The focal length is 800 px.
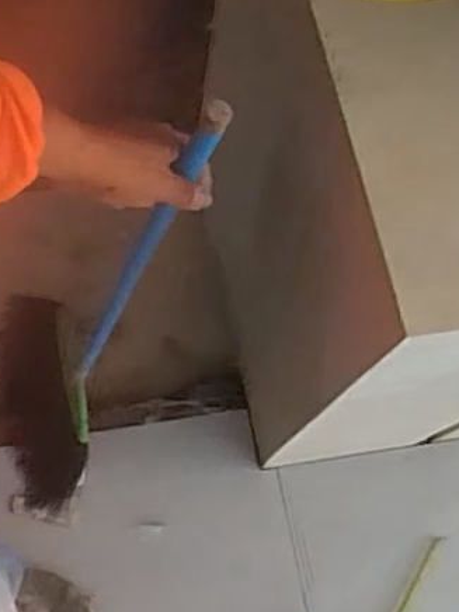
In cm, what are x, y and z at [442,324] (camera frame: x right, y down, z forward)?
(15.3, 1.1, 60.0)

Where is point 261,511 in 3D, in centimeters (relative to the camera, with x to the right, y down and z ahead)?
(4.8, 32.4, 134.1)

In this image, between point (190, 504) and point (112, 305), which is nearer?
point (112, 305)

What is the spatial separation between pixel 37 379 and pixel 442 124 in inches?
35.09

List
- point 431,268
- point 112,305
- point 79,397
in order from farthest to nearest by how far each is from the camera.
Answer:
point 79,397 > point 112,305 > point 431,268

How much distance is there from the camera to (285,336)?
131.3 cm

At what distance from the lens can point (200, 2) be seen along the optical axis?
1.14m

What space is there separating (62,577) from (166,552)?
16.5 cm

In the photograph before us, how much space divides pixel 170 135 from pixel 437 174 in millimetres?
211

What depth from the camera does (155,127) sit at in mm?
627

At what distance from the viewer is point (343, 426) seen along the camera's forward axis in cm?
125.8

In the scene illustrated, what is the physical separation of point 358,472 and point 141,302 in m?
0.47

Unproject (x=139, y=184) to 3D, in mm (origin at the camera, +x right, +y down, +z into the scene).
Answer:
(-67, -90, 582)

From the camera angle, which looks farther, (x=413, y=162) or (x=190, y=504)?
(x=190, y=504)

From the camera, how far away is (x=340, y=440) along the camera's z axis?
1328 mm

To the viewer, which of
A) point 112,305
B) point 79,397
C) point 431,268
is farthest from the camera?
point 79,397

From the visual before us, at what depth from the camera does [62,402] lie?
4.343 feet

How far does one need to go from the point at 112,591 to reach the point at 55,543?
0.12m

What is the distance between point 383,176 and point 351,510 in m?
0.88

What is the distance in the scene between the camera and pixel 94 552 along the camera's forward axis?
1.30 m

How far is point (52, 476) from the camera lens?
131.6 cm

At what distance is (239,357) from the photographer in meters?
1.41
